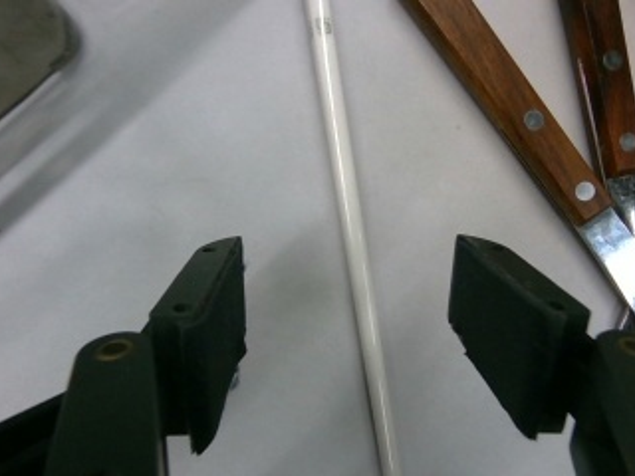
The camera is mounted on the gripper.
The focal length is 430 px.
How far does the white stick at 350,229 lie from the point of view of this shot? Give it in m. 0.138 m
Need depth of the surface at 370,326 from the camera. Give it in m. 0.139 m
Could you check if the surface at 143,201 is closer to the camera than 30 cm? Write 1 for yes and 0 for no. 1
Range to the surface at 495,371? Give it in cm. 8.5 cm
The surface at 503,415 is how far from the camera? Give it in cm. 14.3 cm
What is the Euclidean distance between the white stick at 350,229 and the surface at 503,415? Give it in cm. 8.1 cm
